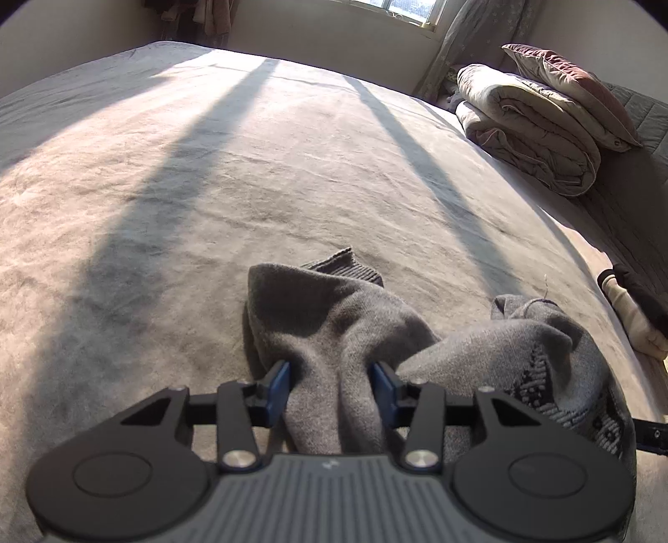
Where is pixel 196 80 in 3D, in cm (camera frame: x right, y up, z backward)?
(-30.3, 48.7, -54.3)

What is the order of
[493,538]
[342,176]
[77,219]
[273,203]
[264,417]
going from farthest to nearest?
[342,176] > [273,203] > [77,219] > [264,417] > [493,538]

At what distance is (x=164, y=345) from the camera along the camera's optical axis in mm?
149

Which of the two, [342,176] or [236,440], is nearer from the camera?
[236,440]

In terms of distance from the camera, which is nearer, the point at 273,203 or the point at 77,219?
the point at 77,219

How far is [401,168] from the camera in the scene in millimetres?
419

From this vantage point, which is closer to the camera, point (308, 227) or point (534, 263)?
point (308, 227)

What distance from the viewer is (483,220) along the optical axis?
0.388m

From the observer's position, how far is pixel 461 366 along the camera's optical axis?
130 mm

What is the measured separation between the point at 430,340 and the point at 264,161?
26.6 cm

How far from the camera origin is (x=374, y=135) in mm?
509

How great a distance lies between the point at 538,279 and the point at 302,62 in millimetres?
2282

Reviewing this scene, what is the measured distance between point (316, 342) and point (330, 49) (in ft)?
7.807

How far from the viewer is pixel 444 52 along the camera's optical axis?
1.523 metres

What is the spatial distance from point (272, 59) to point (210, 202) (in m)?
1.218

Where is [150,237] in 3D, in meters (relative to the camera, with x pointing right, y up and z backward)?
(-0.130, 0.041, -0.197)

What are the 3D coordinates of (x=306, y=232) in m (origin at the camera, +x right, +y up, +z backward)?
(-0.019, 0.050, -0.251)

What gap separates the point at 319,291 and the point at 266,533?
0.444 feet

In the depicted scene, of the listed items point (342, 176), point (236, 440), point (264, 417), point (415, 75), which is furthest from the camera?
point (415, 75)

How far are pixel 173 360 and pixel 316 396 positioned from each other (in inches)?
3.02

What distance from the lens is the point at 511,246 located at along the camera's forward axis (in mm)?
363

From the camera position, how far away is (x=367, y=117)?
59.1 cm

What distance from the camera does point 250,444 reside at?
6.5 centimetres
